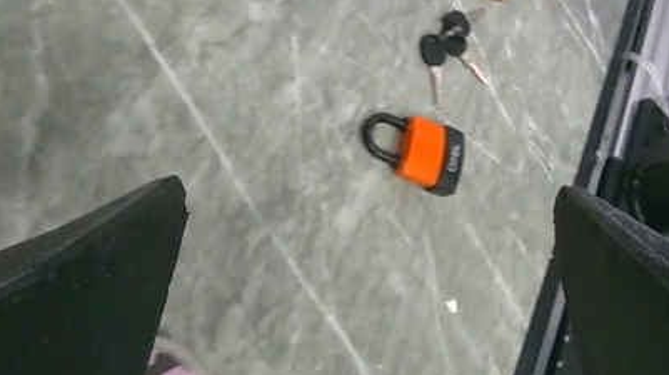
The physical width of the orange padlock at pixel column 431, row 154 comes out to forty-three millimetres.
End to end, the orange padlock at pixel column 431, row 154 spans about seventy millimetres.
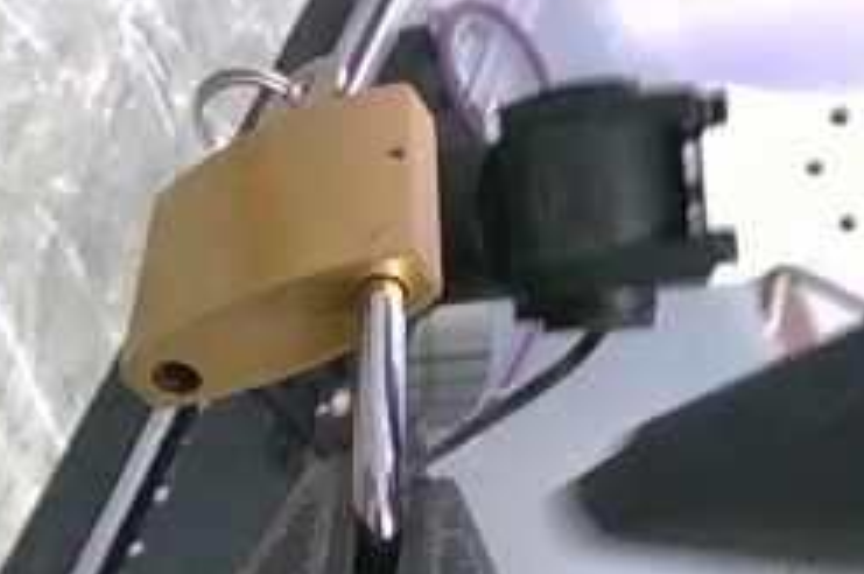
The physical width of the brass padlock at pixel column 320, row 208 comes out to thirty-four millimetres.
